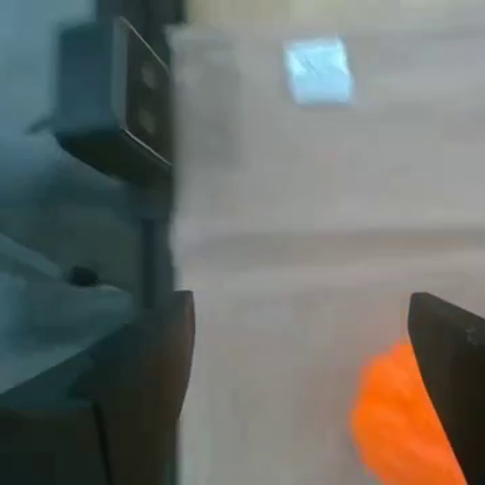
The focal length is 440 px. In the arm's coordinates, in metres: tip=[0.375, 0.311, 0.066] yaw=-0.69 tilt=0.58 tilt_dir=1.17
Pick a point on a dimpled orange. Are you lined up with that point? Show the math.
Dimpled orange: pixel (404, 421)
Going straight down, the gripper lands at: (327, 318)
Offset right in the image ≈ 0.025 m
Offset up in the image ≈ -0.034 m
Image right, in the arm's axes = (cos(yaw), sin(yaw)) = (cos(-0.69), sin(-0.69)) = (0.771, -0.637)
Image up, in the arm's axes = (-sin(yaw), cos(yaw)) = (0.637, 0.771)
Move = offset right × image right + offset up × image up = 0.025 × (0.771, -0.637) + (-0.034) × (0.637, 0.771) = (-0.002, -0.042) m
Target = tip + move = (0.375, 0.311) + (-0.002, -0.042) = (0.373, 0.269) m
Distance to move = √((-0.002)² + (-0.042)²) = 0.042 m
Lined up (within 0.02 m)? 0.042 ≥ 0.02, so no
